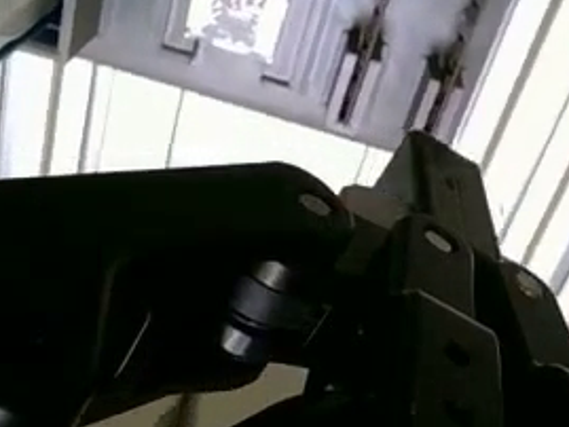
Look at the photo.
Input: Point (204,22) is how far from point (369,106) in metres? A rough figure will do. Use a full sentence.
Output: The 3D distance between point (369,106) and point (204,22) comes to 0.08 metres.
Input: Point (127,356) is how far from point (436,421) in metres? A rough figure will do. Use a full sentence.
Output: The 3D distance between point (436,421) and point (127,356) comes to 0.04 metres.
Input: Point (417,102) is how far from point (335,396) in metres? A rough figure will do. Use a full sentence.
Output: The 3D distance between point (335,396) and point (417,102) comes to 0.27 metres.
Input: Estimate the distance between the camera and point (369,106). Answer in metres. A rough figure will do. Use a full sentence.
Output: The distance from the camera to point (369,106) is 0.36 metres.
Input: Work out how far point (436,421) is from the camera's viewpoint. Answer in metres. A rough figure will do. Use a full sentence.
Output: Point (436,421) has a depth from the camera of 0.08 metres.
